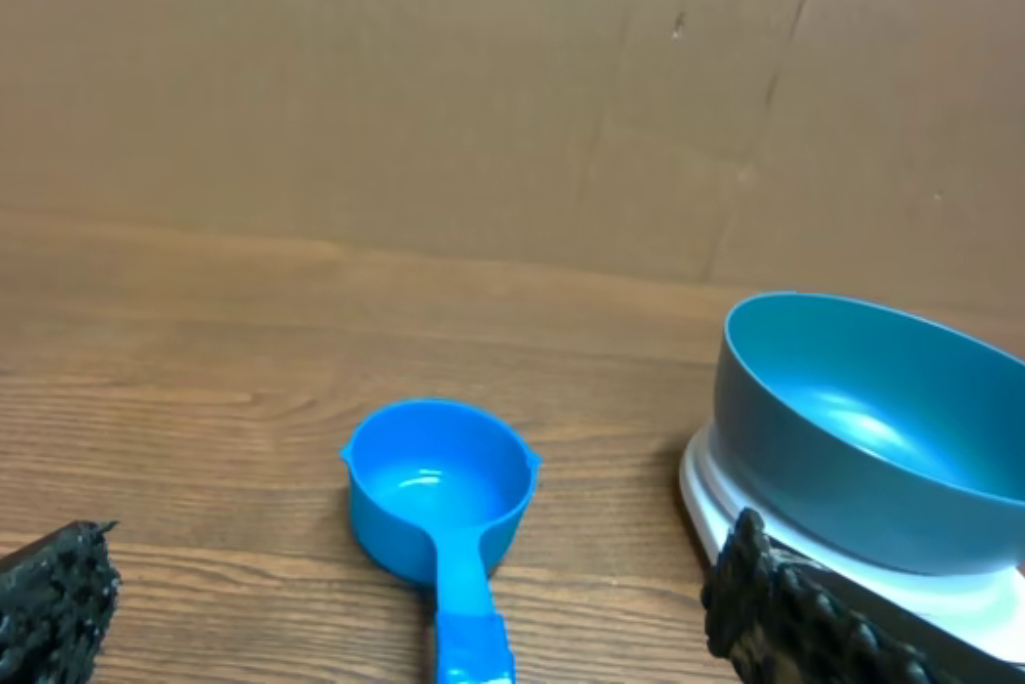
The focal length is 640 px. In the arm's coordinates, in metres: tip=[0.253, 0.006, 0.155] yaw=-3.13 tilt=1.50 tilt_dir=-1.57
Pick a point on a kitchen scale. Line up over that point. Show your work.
Kitchen scale: at (988, 606)
Spot straight below the gripper: below the picture
Error right in the picture ≈ 0.276 m
Error up in the picture ≈ 0.119 m
Picture right, in the arm's axes = (cos(yaw), sin(yaw)) = (cos(-3.13), sin(-3.13)) = (-1.000, -0.012)
Picture up, in the arm's axes = (-sin(yaw), cos(yaw)) = (0.012, -1.000)
Move = error right · picture right + error up · picture up = 0.276 · (-1.000, -0.012) + 0.119 · (0.012, -1.000) = (-0.275, -0.122) m
Goal = tip + move = (0.253, 0.006) + (-0.275, -0.122) = (-0.022, -0.116) m
Length of the move = √((-0.275)² + (-0.122)²) = 0.301 m
Lined up before the move (within 0.02 m)? 0.301 ≥ 0.02, so no
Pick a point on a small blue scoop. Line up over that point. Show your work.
Small blue scoop: at (442, 462)
Spot straight below the gripper: below the picture
Error right in the picture ≈ 0.029 m
Error up in the picture ≈ 0.194 m
Picture right, in the arm's axes = (cos(yaw), sin(yaw)) = (cos(-3.13), sin(-3.13)) = (-1.000, -0.012)
Picture up, in the arm's axes = (-sin(yaw), cos(yaw)) = (0.012, -1.000)
Move = error right · picture right + error up · picture up = 0.029 · (-1.000, -0.012) + 0.194 · (0.012, -1.000) = (-0.027, -0.194) m
Goal = tip + move = (0.253, 0.006) + (-0.027, -0.194) = (0.226, -0.188) m
Length of the move = √((-0.027)² + (-0.194)²) = 0.196 m
Lined up before the move (within 0.02 m)? 0.196 ≥ 0.02, so no
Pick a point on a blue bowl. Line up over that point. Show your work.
Blue bowl: at (883, 413)
Spot straight below the gripper: below the picture
Error right in the picture ≈ 0.283 m
Error up in the picture ≈ 0.226 m
Picture right, in the arm's axes = (cos(yaw), sin(yaw)) = (cos(-3.13), sin(-3.13)) = (-1.000, -0.012)
Picture up, in the arm's axes = (-sin(yaw), cos(yaw)) = (0.012, -1.000)
Move = error right · picture right + error up · picture up = 0.283 · (-1.000, -0.012) + 0.226 · (0.012, -1.000) = (-0.280, -0.229) m
Goal = tip + move = (0.253, 0.006) + (-0.280, -0.229) = (-0.027, -0.223) m
Length of the move = √((-0.280)² + (-0.229)²) = 0.362 m
Lined up before the move (within 0.02 m)? 0.362 ≥ 0.02, so no
